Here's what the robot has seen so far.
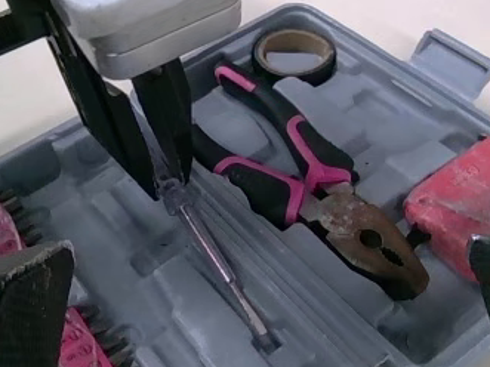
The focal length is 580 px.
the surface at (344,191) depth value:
9.8 in.
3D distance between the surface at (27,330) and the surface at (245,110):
8.8 in.
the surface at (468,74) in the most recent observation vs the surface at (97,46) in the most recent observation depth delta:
5.4 in.
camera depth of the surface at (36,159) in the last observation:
10.6 in.
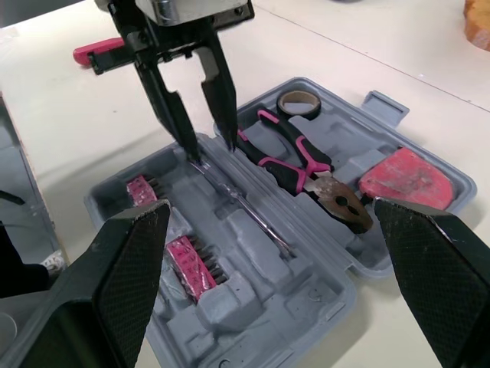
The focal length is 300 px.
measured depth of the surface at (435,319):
2.8 in.
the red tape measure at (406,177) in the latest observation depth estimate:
8.8 in.
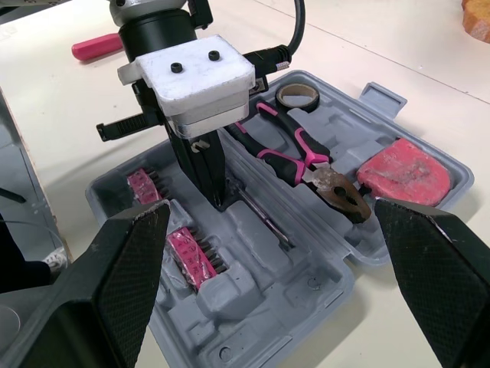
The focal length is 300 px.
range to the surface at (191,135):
5.9 in.
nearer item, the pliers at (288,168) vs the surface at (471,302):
The surface at (471,302).
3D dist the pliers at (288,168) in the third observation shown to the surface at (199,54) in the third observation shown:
4.8 in.
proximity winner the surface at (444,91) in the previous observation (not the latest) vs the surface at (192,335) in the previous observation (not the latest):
The surface at (192,335) in the previous observation (not the latest).
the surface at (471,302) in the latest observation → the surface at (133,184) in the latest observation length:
9.6 in.
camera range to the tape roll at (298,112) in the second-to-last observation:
11.7 in.
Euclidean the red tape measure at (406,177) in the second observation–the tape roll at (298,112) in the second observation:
4.7 in.
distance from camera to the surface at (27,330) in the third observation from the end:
3.0 in.
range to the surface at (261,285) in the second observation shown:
7.9 in.
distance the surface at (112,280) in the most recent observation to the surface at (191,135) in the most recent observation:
4.0 in.
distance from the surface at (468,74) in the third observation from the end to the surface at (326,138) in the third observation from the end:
2.8 in.
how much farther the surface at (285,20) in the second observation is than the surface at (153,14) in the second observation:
12.7 in.
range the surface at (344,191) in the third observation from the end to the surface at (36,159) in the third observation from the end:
5.6 in.
